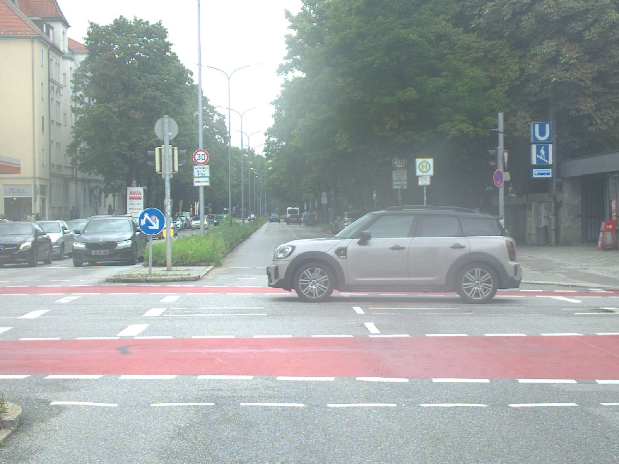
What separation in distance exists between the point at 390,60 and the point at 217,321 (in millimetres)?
28535

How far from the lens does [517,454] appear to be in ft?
27.8

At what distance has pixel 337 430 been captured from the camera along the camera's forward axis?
927 centimetres

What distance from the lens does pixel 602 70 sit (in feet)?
149

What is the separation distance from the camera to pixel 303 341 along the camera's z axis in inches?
615

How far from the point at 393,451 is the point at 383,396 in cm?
240

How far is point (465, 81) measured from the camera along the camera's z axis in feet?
154

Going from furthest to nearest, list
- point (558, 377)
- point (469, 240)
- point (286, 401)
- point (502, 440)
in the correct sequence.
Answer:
point (469, 240)
point (558, 377)
point (286, 401)
point (502, 440)

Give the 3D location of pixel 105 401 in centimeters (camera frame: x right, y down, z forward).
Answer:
(-164, 135, 1065)

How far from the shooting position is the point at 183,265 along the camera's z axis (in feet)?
110

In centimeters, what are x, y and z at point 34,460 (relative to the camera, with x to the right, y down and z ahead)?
(-168, 139, 807)

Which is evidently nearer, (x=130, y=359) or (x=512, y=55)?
(x=130, y=359)

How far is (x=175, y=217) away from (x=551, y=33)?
22.5 m

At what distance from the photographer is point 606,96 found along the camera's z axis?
4659cm

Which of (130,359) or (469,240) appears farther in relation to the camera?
(469,240)

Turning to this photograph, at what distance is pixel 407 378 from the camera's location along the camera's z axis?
12.2m

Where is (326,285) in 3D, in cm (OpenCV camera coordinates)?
(29, 88, 2211)

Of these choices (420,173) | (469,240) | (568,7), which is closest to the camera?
(469,240)

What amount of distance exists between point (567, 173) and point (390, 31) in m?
8.04

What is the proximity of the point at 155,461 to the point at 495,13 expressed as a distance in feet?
138

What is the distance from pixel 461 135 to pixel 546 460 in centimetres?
4307

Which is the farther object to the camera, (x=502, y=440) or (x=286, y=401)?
(x=286, y=401)

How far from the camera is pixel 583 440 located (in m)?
9.11
